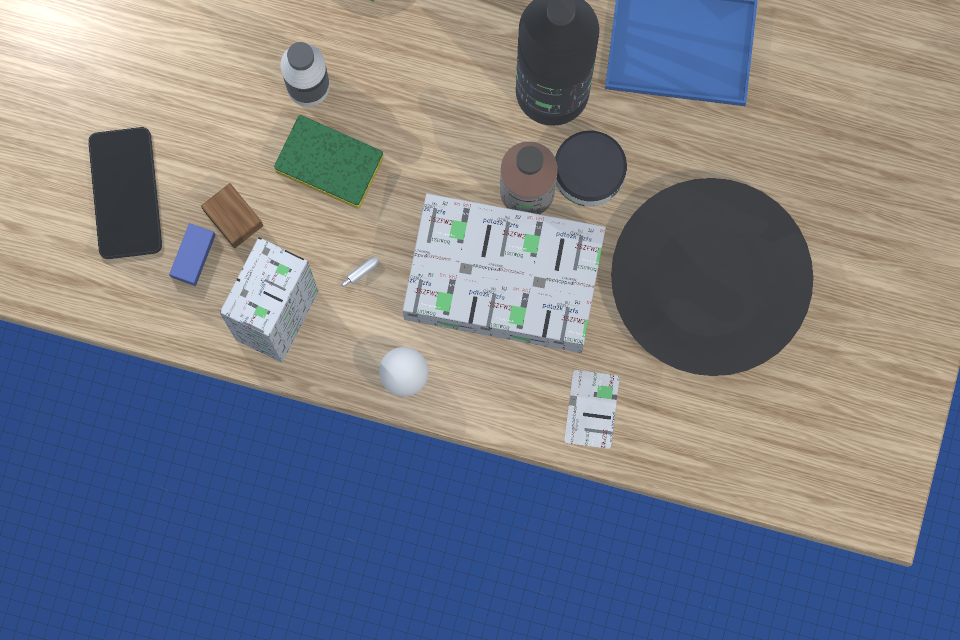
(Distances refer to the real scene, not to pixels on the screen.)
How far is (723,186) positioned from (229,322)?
599 mm

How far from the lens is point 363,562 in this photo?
10.883 feet

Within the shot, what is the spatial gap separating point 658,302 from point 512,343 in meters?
0.176

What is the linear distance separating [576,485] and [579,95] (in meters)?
0.820

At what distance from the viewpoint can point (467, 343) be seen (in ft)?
8.940

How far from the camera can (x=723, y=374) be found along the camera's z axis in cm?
269.3

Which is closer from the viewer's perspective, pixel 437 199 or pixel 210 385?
pixel 437 199

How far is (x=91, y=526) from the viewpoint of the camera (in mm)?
3327

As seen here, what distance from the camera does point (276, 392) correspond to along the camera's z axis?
2720 millimetres

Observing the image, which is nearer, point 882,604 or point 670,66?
point 670,66

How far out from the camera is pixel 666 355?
2701mm

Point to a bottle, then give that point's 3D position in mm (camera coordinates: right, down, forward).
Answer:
[305,74], at (-199, -280, 2677)

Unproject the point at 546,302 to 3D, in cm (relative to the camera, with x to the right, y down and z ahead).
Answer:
(7.6, -2.0, 267.4)

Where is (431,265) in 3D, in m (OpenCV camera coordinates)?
(-0.055, -0.062, 2.682)

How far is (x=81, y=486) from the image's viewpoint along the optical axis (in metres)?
3.337

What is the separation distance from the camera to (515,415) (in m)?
2.709

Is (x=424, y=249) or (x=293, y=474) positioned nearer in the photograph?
(x=424, y=249)

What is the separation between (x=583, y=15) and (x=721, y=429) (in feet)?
1.699
